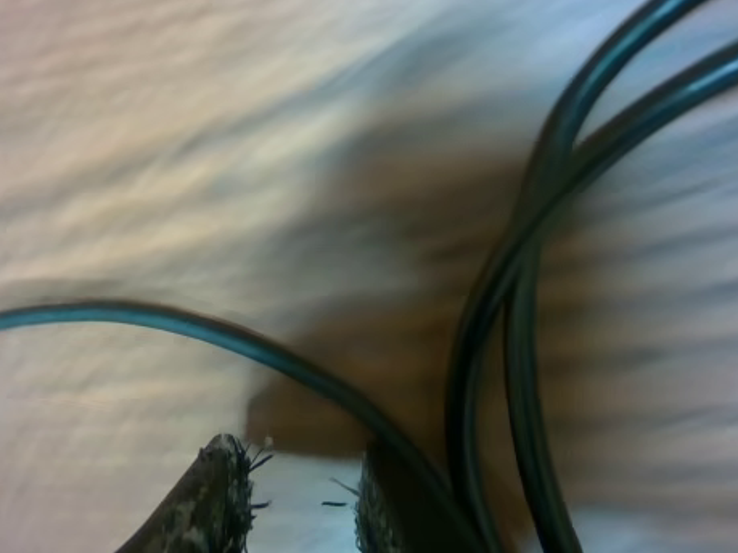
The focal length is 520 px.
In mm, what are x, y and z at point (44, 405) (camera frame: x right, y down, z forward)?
(-76, 31, 115)

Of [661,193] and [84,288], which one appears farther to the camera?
[84,288]

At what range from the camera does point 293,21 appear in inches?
3.50

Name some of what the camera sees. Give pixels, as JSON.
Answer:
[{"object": "strand", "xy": [60, 319]}]

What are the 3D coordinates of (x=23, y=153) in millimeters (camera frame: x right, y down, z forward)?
(-75, -27, 105)

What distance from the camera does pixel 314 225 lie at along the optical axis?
94 mm

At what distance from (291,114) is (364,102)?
1.3 centimetres

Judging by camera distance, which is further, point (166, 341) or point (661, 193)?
point (166, 341)

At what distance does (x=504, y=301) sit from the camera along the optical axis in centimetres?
8.8

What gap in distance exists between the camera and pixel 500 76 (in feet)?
0.274

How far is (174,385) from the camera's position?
0.106 m

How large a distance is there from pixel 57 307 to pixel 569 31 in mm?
112

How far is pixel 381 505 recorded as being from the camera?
0.075 m

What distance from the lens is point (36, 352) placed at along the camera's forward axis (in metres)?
0.113

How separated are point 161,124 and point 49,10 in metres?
0.035

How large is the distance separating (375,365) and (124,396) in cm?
5.7

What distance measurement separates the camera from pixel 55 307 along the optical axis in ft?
0.360
